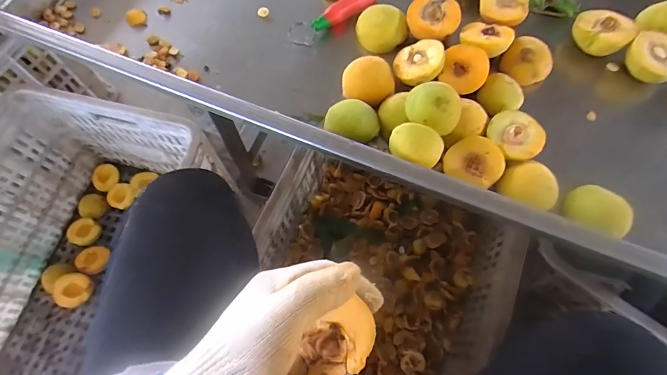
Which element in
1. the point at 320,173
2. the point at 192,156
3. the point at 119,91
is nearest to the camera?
the point at 192,156

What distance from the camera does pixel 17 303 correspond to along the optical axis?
2.599 ft

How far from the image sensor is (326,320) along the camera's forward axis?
0.25m

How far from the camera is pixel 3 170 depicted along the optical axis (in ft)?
2.28

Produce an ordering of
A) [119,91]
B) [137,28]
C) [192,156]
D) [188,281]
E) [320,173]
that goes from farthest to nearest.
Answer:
[119,91], [320,173], [192,156], [137,28], [188,281]

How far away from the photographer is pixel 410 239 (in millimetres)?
714

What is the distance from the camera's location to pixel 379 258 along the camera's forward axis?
0.71 metres

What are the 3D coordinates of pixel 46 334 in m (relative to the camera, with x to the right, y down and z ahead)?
(-0.576, 0.296, 0.797)

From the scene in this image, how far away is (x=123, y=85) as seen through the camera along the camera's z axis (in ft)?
3.29

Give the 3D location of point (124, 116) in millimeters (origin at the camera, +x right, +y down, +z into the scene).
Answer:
(-349, -118, 663)

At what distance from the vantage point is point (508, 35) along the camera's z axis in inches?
18.70

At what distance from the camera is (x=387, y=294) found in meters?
0.70

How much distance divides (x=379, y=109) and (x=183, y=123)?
34.2 centimetres

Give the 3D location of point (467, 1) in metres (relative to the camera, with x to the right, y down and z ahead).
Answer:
(0.182, -0.252, 0.536)

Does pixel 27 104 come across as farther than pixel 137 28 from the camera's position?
Yes

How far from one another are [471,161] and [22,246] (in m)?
0.84

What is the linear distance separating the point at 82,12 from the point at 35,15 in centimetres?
5.7

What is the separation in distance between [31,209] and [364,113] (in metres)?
0.72

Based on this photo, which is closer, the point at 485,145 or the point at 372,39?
the point at 485,145

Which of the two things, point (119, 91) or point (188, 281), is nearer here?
point (188, 281)

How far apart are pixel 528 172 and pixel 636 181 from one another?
0.15 meters

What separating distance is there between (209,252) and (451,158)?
0.30m

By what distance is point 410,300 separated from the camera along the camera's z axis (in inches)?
27.69
